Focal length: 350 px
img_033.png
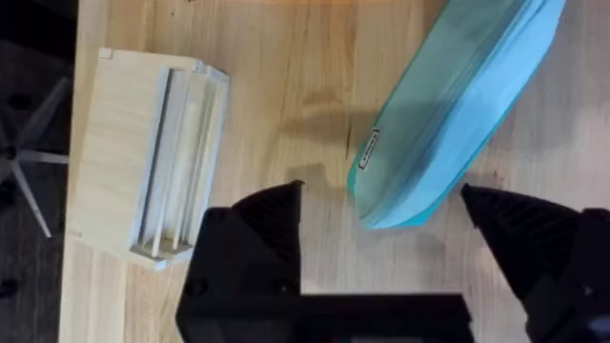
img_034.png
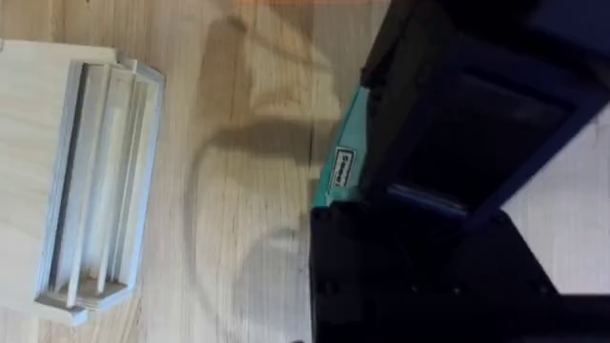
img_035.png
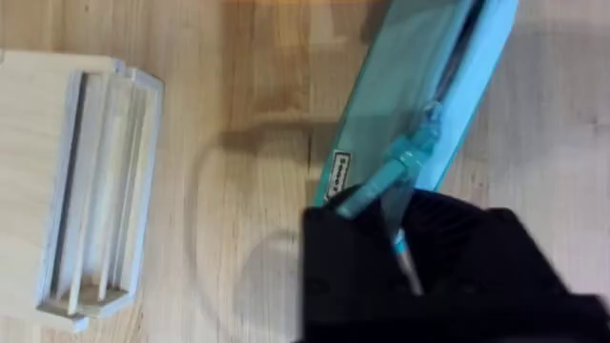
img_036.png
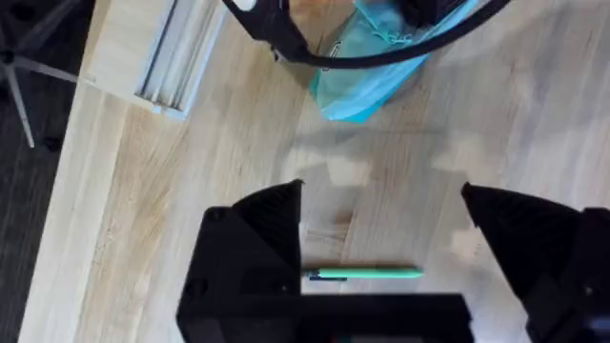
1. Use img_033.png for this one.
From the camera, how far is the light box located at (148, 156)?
~30.8 cm.
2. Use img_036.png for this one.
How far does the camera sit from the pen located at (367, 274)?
~40.0 cm.
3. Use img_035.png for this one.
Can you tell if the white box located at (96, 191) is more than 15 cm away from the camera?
Yep.
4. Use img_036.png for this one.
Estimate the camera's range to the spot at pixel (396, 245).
~39.8 cm.
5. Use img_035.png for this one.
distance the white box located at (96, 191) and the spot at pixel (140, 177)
~3.3 cm.
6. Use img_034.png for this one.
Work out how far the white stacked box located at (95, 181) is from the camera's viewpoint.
~26.0 cm.
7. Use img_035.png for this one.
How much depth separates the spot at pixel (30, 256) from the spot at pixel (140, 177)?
~4.4 cm.
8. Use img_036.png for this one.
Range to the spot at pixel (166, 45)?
~40.6 cm.
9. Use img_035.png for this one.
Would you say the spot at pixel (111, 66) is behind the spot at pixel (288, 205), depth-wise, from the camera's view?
Nope.
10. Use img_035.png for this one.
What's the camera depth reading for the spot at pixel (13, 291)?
~24.0 cm.
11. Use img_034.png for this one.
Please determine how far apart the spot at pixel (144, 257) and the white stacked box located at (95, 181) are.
~7.4 cm.
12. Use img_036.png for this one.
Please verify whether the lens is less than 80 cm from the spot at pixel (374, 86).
Yep.
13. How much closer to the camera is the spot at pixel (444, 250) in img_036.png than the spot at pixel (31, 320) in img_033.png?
110.7 cm.
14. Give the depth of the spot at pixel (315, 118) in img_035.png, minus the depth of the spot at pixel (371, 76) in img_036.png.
-6.1 cm.
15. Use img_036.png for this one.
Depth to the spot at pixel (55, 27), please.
~131.8 cm.
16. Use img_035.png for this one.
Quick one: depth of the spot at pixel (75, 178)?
~25.1 cm.
